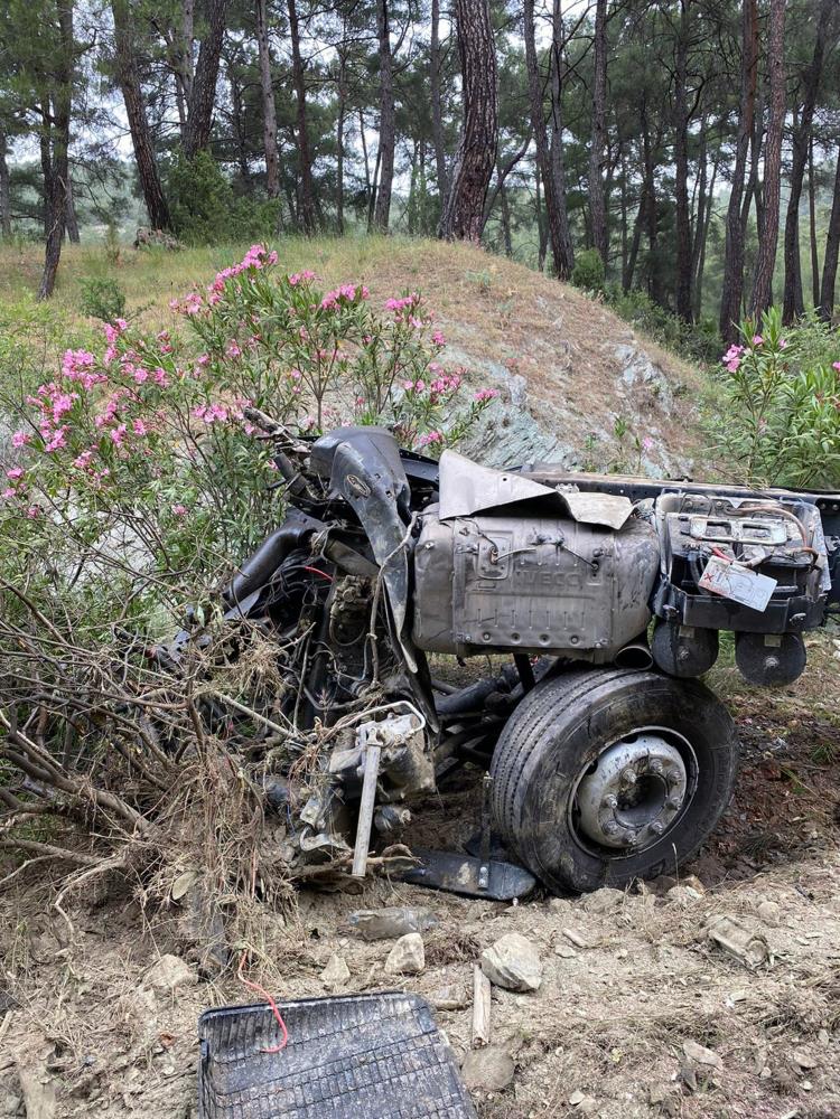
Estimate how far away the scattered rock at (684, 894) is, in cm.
312.3
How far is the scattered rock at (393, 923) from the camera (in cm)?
299.8
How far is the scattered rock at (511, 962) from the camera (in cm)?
265.4
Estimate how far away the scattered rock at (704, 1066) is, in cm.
220.7
